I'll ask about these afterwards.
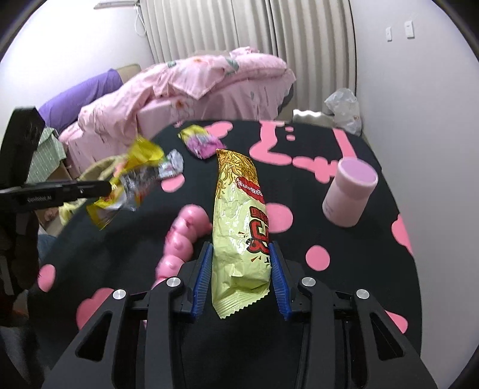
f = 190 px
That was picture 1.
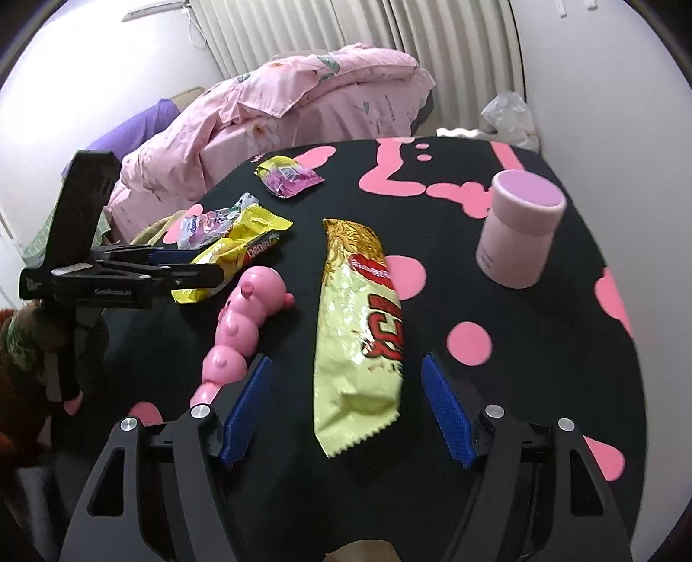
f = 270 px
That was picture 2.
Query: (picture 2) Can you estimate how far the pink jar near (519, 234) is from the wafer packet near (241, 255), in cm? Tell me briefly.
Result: Close to 20.8 centimeters.
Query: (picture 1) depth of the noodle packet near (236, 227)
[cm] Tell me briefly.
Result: About 12.4 centimeters.
